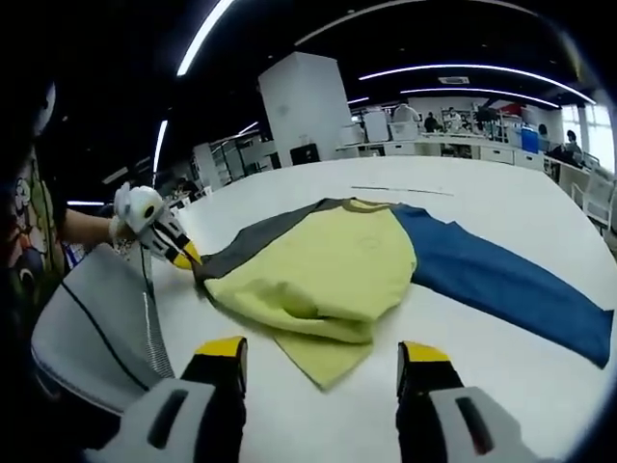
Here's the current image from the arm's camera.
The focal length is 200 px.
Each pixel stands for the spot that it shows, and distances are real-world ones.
Q1. How far is the spot at x=233, y=278 to the spot at x=241, y=406? Roughly is fine.
A1. 22 cm

Q2. how far away is the spot at x=241, y=406 from the camera in this shot
Roughly is fine.
A2. 6 cm

Q3. Seen from the camera, which is farther off, the spot at x=381, y=346 or the spot at x=233, y=278?
A3. the spot at x=233, y=278

